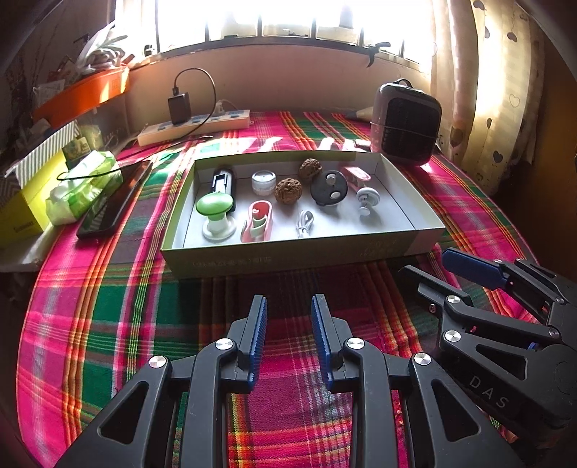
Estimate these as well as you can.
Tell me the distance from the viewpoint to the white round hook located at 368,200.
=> 22.0 cm
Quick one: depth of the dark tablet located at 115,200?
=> 24.0 cm
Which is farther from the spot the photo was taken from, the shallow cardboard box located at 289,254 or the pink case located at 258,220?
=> the pink case
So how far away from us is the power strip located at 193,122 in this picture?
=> 37.8 cm
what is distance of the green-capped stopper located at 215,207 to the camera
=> 17.7 cm
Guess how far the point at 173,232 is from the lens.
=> 16.6 cm
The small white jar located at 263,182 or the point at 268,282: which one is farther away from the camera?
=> the small white jar located at 263,182
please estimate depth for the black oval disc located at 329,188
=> 22.6 cm
